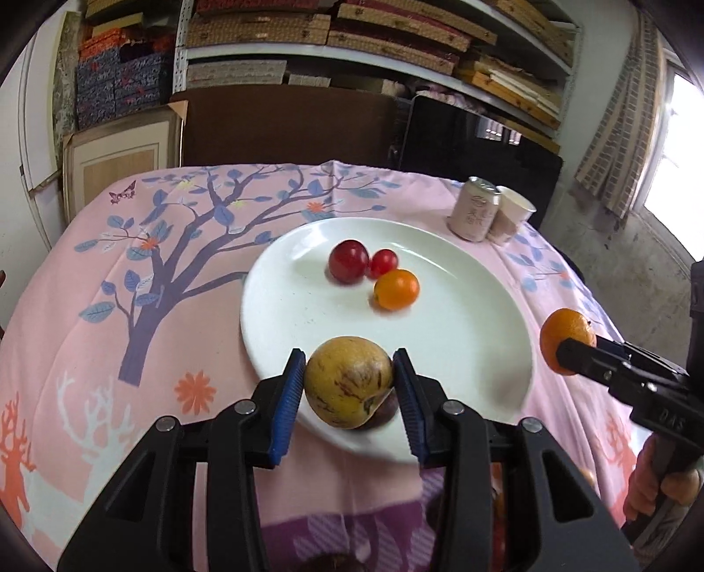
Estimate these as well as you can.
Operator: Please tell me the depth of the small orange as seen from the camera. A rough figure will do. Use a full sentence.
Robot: From the lens, the small orange is about 228 mm away.
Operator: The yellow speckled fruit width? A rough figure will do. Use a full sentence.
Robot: A gripper closing on the yellow speckled fruit needs an opening of about 36 mm.
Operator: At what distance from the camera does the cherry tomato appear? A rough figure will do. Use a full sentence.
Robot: The range from the camera to the cherry tomato is 256 mm.
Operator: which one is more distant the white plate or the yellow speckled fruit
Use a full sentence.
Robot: Between the white plate and the yellow speckled fruit, the one lying at greater depth is the white plate.
